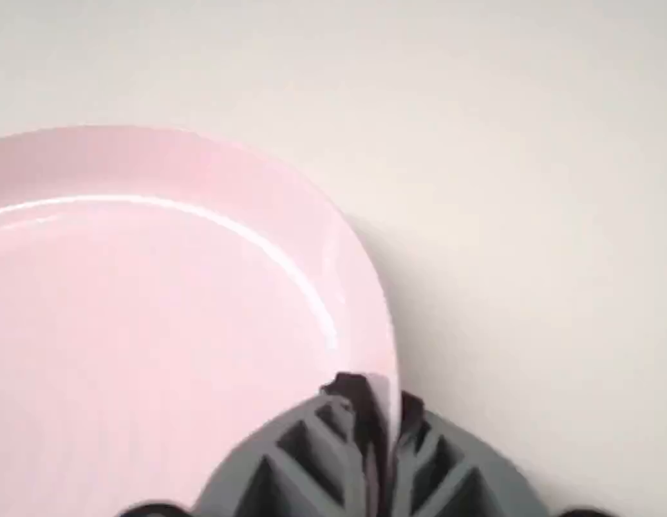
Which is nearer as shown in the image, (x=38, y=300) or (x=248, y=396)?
(x=248, y=396)

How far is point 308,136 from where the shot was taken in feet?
0.654

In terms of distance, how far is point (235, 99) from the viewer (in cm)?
22.1

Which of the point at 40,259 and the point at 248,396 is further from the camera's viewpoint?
the point at 40,259

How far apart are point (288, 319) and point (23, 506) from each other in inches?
2.78

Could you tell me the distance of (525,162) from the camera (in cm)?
18.1

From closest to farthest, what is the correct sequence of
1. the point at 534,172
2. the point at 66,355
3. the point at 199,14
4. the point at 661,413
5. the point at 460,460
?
the point at 460,460 < the point at 661,413 < the point at 66,355 < the point at 534,172 < the point at 199,14

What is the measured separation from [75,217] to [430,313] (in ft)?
0.369

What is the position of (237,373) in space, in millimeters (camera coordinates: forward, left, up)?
(145, 22, -26)

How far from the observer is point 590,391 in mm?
127

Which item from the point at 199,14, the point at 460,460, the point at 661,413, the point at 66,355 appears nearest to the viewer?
the point at 460,460

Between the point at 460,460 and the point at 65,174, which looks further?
the point at 65,174

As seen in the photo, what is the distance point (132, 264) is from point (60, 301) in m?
0.021

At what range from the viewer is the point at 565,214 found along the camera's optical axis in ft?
0.538

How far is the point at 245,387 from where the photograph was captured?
0.142 m

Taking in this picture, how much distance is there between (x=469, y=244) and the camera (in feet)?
0.522

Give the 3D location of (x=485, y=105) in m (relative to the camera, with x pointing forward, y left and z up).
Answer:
(0.203, -0.050, 0.051)

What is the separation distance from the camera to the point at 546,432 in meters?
0.122

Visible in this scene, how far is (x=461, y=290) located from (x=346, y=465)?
6.5cm

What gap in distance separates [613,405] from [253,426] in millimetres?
76

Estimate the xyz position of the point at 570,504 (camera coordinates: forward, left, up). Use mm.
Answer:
(111, -43, -46)

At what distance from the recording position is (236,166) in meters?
0.173
